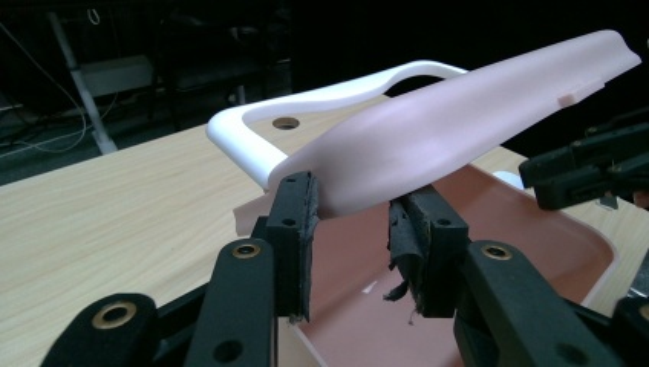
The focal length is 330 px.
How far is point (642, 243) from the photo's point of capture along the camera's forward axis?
408 mm

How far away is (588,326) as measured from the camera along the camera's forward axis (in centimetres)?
6.3

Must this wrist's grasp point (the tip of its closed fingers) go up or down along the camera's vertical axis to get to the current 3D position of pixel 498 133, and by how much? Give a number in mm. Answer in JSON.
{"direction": "up", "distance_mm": 24}

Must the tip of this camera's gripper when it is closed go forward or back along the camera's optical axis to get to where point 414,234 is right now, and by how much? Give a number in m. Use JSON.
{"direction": "back", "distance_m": 0.029}

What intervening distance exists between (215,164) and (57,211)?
0.653 feet

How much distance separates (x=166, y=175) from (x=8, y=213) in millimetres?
179

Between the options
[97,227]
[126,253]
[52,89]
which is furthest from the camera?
[52,89]

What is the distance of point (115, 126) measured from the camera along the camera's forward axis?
1.758m

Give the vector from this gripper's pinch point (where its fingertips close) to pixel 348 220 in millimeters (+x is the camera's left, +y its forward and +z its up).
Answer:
(-11, 171, -24)

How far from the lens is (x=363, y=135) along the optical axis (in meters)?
0.092

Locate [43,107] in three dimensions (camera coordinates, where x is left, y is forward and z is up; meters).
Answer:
(1.436, 1.685, 0.388)

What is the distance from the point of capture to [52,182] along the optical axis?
0.446m

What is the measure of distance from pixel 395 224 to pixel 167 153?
1.648ft

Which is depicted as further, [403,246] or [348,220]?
[348,220]

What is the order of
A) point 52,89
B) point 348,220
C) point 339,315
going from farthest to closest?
1. point 52,89
2. point 339,315
3. point 348,220

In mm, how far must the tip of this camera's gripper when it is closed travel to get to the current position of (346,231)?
181

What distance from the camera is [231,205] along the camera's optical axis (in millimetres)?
429

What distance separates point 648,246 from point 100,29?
211.3cm

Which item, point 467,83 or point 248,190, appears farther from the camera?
point 248,190

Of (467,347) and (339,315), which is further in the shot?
(339,315)

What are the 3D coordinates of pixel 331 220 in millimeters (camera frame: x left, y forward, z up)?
(-6, 268, -30)

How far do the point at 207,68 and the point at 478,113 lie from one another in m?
1.423

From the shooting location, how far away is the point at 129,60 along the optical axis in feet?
4.938

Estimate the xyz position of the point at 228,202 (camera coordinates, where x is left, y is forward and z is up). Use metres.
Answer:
(0.124, 0.432, -0.025)

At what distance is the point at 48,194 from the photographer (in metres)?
0.428

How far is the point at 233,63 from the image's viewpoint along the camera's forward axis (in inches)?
54.94

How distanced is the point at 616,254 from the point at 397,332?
17.8cm
